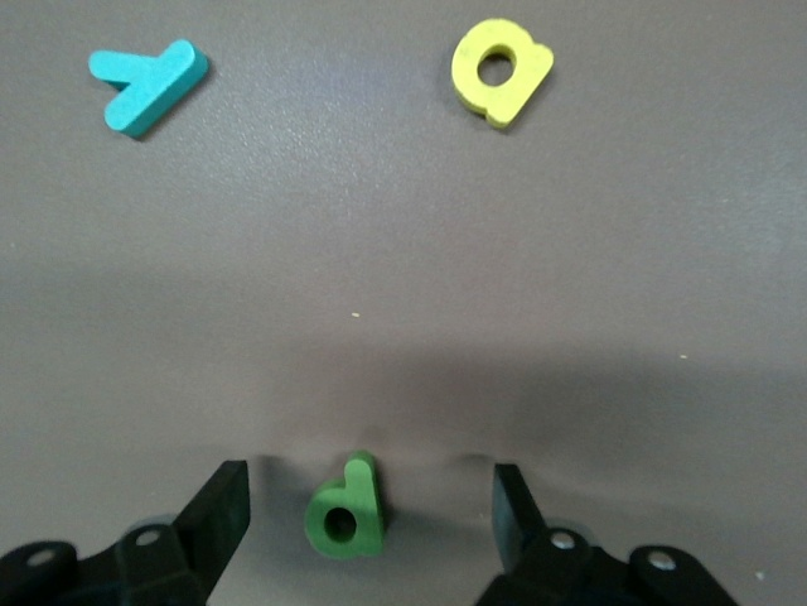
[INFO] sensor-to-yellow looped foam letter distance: 14 cm
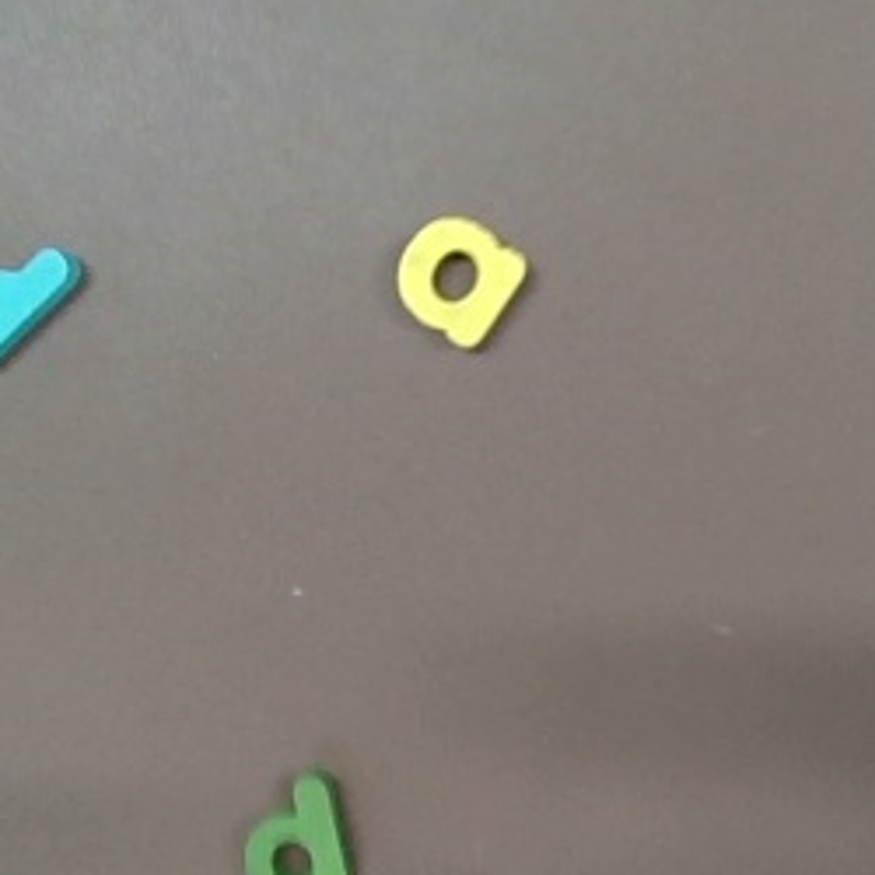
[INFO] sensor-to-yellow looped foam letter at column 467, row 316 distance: 31 cm
